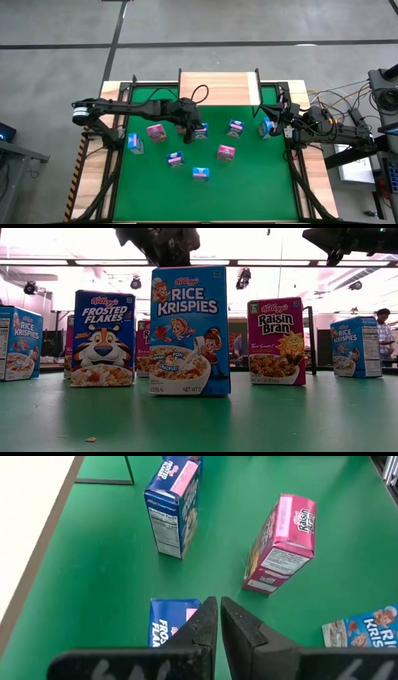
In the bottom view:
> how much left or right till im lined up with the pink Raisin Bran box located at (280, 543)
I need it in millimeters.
Right 64 millimeters.
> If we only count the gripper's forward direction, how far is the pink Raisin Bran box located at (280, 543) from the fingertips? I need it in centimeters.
8.9 centimeters.
